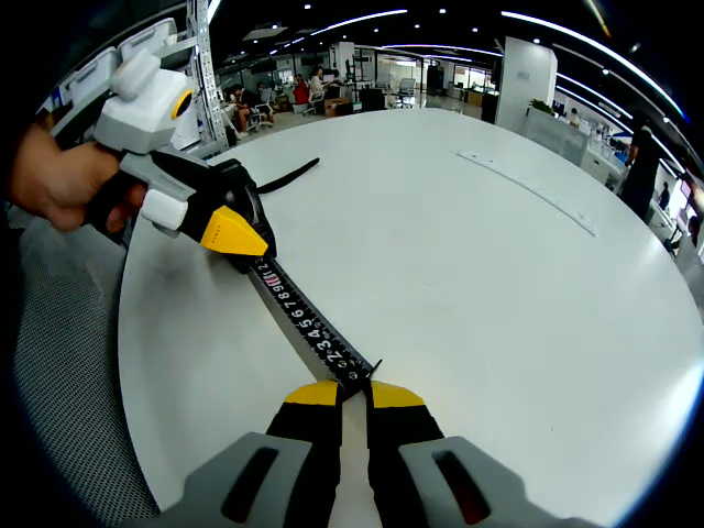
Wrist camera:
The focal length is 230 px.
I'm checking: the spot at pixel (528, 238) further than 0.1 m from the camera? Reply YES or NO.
YES.
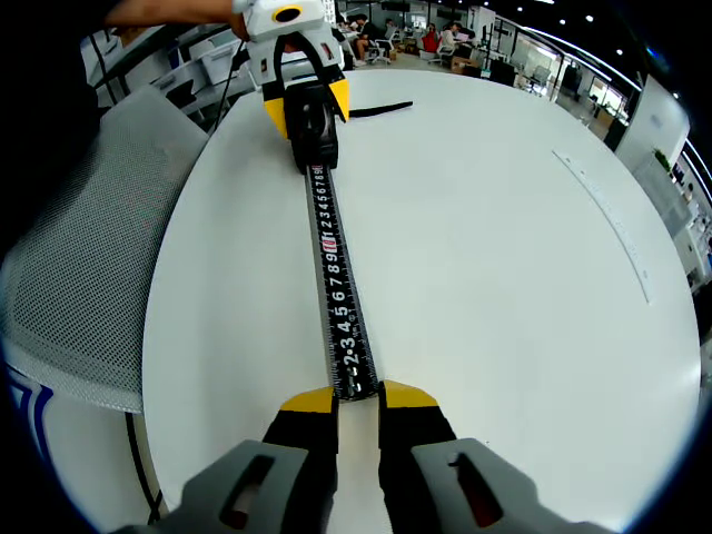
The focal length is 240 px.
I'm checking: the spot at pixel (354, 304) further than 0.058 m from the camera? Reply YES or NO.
YES.
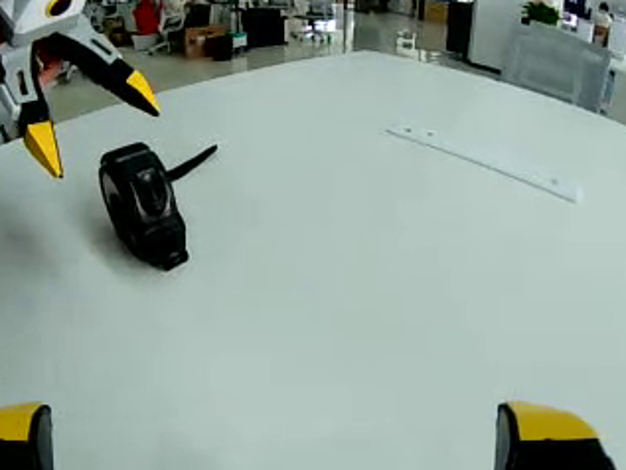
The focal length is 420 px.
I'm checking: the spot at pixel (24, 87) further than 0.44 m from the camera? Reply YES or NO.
NO.
